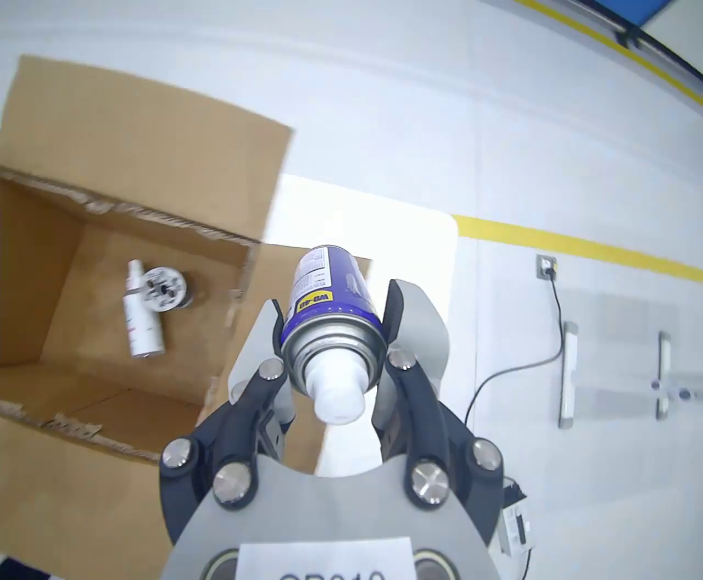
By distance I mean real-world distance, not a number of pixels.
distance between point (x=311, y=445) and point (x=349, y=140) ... 116.9 centimetres.
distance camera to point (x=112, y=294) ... 38.4 centimetres.
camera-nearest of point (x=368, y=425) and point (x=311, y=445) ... Point (x=311, y=445).
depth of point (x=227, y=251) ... 34.1 centimetres.
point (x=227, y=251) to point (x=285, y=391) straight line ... 29.6 centimetres.
